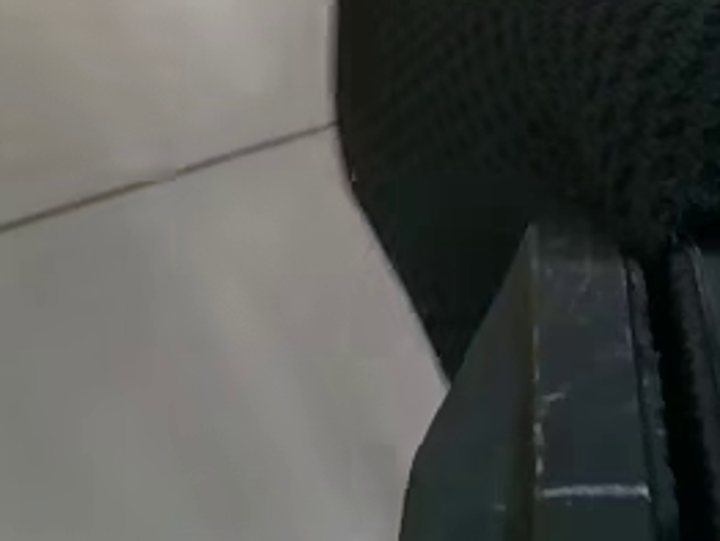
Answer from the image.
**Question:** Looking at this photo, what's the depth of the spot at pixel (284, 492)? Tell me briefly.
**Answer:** The spot at pixel (284, 492) has a depth from the camera of 20.9 centimetres.

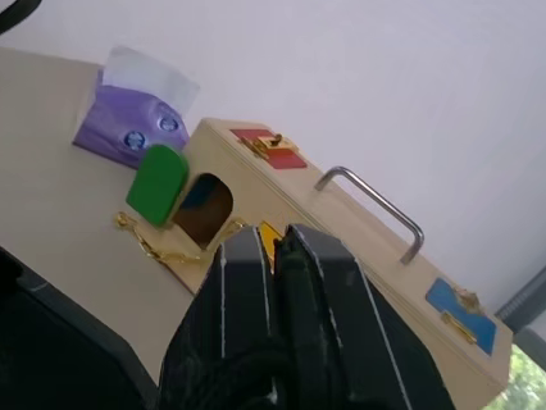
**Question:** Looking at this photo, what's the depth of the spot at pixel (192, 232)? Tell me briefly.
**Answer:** The spot at pixel (192, 232) has a depth from the camera of 42.0 centimetres.

